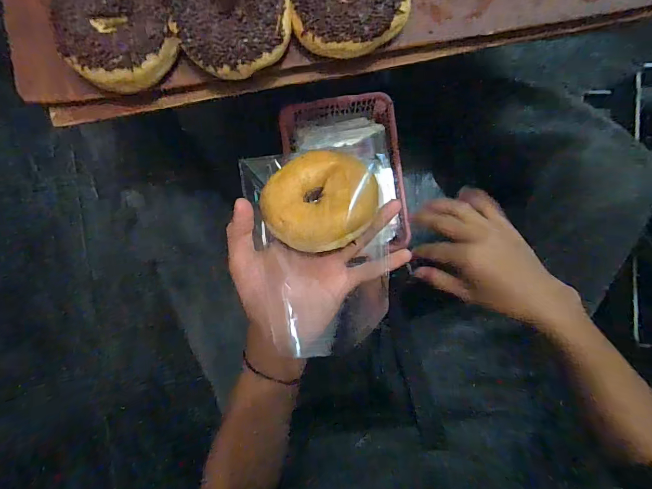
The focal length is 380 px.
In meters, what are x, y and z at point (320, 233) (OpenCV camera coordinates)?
(-0.004, -0.009, 0.291)

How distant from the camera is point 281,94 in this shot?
2.065ft

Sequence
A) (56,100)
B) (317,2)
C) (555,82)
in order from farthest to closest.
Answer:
(555,82), (56,100), (317,2)

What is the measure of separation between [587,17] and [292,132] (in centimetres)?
44.2

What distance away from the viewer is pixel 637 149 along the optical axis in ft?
1.321

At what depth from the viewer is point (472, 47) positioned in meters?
0.329

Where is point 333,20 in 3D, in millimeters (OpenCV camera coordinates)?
(6, -168, 285)

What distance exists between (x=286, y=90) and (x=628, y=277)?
601mm

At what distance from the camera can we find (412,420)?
1.403ft

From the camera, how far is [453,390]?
42.7 centimetres

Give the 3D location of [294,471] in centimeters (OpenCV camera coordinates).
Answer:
(-3.3, 24.0, 40.2)

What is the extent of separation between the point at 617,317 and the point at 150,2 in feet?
2.300

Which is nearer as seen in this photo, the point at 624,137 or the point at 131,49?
the point at 131,49

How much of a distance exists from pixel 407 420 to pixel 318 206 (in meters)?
0.283

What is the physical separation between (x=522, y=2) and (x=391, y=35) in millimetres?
125

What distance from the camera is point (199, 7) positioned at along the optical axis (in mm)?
279

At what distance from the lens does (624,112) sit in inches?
22.72

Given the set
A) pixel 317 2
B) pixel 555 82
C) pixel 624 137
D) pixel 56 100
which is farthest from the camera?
pixel 555 82

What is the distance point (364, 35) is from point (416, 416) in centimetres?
38.6

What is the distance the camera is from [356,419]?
0.435 metres

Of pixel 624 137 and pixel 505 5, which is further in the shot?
pixel 624 137

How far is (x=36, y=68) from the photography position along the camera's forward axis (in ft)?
1.015
